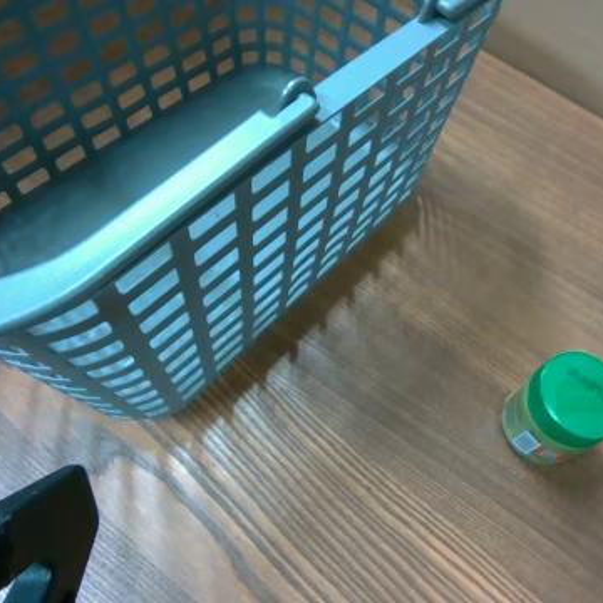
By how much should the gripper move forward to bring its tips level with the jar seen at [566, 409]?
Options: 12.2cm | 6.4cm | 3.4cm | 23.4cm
23.4cm
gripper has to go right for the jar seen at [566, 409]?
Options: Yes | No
Yes
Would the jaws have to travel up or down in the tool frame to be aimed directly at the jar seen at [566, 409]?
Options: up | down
down
